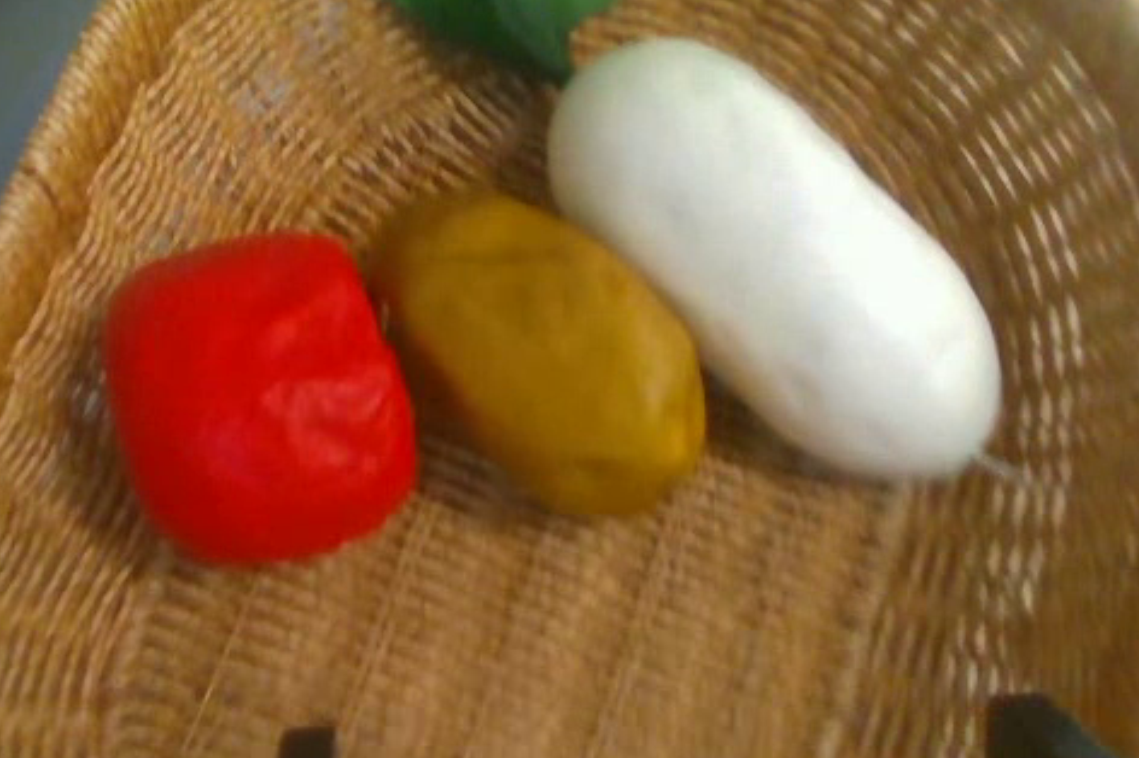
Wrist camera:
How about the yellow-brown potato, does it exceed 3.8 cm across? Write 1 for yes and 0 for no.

1

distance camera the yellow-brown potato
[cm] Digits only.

32.9

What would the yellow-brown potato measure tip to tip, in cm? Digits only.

9.6

